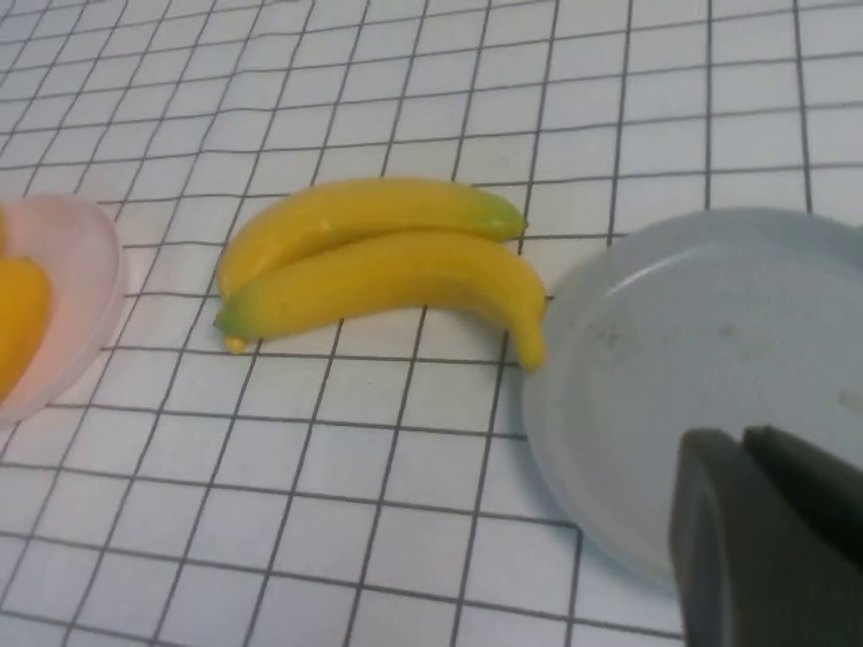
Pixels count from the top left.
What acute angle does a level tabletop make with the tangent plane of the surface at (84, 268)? 4 degrees
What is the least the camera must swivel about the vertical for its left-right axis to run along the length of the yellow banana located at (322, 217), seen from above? 5 degrees
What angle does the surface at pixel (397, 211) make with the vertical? 66 degrees
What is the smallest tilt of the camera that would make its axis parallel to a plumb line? 38 degrees
